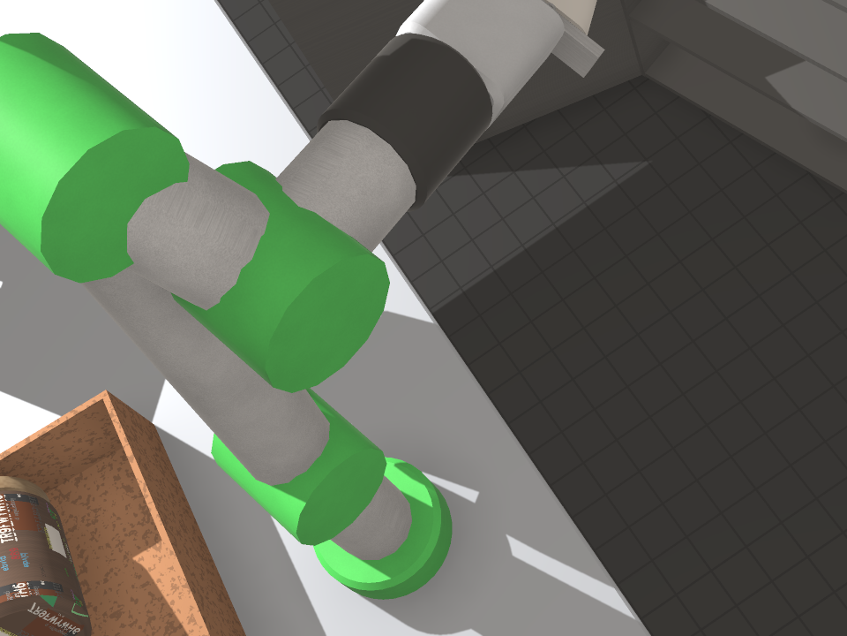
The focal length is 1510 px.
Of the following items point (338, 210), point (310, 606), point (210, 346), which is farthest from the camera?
point (310, 606)

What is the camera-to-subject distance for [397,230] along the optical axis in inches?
80.60

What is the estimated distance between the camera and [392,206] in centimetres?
63.6

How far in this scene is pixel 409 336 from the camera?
1053 mm

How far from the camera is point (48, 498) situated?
3.547 ft

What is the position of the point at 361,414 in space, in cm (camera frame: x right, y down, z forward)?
(-4.3, 6.7, 104.0)

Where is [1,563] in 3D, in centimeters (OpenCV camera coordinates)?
(-26.8, 15.5, 95.6)

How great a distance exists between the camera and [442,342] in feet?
3.425

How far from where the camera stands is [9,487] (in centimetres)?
101.5

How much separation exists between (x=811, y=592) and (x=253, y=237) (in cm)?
127.9

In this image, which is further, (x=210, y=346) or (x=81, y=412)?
(x=81, y=412)

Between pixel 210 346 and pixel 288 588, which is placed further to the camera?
pixel 288 588

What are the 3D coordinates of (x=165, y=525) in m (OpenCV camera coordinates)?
(-0.166, 0.133, 0.971)

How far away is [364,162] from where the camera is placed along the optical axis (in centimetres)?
62.7

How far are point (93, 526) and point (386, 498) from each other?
0.854 ft

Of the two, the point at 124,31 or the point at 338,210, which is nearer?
the point at 338,210

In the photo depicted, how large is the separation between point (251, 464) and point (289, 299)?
23.0 centimetres

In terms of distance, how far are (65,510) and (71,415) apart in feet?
0.304

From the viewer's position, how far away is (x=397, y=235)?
80.48 inches

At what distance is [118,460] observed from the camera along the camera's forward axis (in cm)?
107.7

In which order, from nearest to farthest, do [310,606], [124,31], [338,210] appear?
[338,210]
[310,606]
[124,31]

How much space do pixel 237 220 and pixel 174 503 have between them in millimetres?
470

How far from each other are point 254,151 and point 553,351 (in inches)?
32.98
